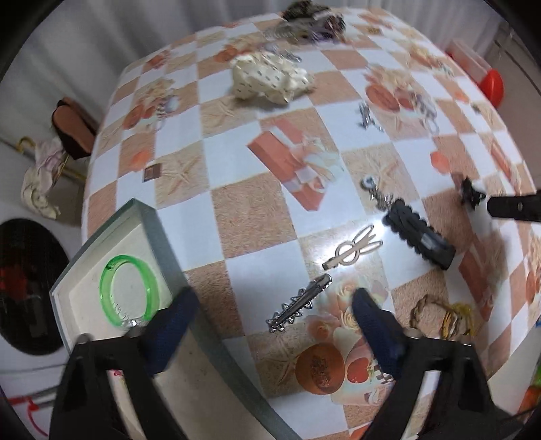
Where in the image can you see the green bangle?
(130, 291)

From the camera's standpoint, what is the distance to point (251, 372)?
15.0 centimetres

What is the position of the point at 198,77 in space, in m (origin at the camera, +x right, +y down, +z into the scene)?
(-0.111, -0.233, 0.237)

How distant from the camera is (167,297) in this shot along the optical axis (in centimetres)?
16.5

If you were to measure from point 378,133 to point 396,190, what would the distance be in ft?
0.222

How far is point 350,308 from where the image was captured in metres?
0.154

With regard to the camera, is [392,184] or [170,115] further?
[170,115]

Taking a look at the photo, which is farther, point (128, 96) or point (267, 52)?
point (128, 96)

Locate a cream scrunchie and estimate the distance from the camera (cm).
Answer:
(271, 80), 16.6 cm

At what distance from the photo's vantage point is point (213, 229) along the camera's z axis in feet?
0.592

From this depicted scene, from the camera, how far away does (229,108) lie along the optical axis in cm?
21.2

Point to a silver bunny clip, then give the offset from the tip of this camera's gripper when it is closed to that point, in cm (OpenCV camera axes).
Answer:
(353, 249), offset (6.7, -2.0, 3.4)

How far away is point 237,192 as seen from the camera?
186 mm

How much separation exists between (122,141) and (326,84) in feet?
0.949

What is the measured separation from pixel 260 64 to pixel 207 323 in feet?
0.824

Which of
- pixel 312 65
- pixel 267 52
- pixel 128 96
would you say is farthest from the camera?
pixel 128 96

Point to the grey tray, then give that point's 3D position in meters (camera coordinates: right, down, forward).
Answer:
(162, 243), at (-0.098, 0.011, 0.168)

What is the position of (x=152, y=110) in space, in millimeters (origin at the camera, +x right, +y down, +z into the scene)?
(-175, -177, 230)

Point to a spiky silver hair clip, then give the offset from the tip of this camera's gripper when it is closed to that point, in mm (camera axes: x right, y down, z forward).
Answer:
(299,302), offset (21, 22, 29)

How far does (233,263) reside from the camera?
172 millimetres

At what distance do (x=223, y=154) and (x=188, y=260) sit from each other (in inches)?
4.30

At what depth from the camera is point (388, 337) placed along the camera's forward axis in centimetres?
6.5
